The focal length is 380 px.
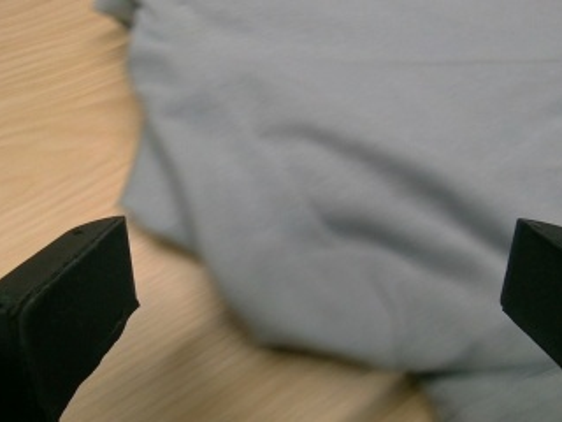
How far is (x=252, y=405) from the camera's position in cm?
10.3

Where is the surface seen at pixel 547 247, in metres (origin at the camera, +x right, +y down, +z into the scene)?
(0.053, 0.007, 0.074)

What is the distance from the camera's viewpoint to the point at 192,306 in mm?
116

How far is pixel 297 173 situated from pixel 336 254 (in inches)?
1.31

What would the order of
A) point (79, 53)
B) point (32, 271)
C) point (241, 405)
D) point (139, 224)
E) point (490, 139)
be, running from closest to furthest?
point (32, 271), point (241, 405), point (139, 224), point (490, 139), point (79, 53)

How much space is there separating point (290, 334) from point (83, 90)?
0.442ft

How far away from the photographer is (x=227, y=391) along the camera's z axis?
105mm

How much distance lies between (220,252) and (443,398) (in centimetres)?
7.1

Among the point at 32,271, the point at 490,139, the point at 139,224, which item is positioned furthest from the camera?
the point at 490,139

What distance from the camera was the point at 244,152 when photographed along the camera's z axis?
14.0 centimetres

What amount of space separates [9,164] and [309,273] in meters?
0.119

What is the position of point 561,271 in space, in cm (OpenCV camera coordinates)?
(5.4, 1.2, 7.2)

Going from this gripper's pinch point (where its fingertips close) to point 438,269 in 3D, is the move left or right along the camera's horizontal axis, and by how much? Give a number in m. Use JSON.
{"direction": "right", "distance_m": 0.040}

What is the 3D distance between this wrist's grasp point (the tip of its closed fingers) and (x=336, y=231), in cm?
1.7

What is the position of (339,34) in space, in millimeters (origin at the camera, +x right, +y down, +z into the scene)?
(29, -87, 186)

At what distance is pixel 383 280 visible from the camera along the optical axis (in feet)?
0.393

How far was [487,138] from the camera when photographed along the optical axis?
154 millimetres

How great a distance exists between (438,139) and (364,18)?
0.082 metres

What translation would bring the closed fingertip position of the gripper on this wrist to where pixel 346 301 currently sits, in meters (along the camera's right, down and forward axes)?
(0.010, 0.020, 0.001)

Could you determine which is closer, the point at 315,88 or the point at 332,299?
the point at 332,299

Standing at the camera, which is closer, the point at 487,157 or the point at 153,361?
the point at 153,361

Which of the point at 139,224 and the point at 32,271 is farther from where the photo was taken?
the point at 139,224

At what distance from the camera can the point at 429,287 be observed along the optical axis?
11.7cm

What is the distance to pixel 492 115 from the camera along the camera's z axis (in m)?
0.162

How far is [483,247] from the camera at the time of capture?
12.2 centimetres

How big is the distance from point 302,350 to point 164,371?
0.130 feet

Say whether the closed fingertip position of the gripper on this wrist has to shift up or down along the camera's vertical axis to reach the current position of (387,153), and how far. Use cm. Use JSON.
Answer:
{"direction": "up", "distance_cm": 2.9}
